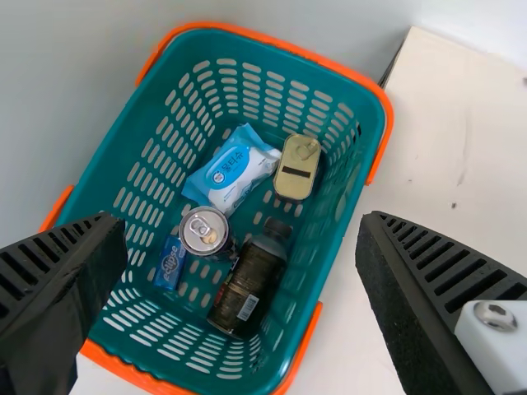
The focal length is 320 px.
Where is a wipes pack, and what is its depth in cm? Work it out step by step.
Pixel: (231, 169)
Edges: (213, 155), (249, 191)
Apparent size = √((249 − 213)² + (191 − 155)²) = 51 px
True size ≈ 7.6 cm
Depth = focal length × true size ÷ apparent size = 320 × 7.6 ÷ 51 = 47.7 cm
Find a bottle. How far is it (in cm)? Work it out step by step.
Pixel: (251, 284)
Edges: (226, 334), (282, 222)
Apparent size = √((282 − 226)² + (334 − 222)²) = 125 px
True size ≈ 16.2 cm
Depth = focal length × true size ÷ apparent size = 320 × 16.2 ÷ 125 = 41.5 cm
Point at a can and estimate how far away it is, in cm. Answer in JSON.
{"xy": [207, 233], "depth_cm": 34.9}
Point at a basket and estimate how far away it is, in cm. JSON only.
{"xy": [116, 359], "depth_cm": 29.0}
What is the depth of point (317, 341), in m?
0.340
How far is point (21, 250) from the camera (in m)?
0.087
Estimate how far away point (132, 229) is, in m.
0.422
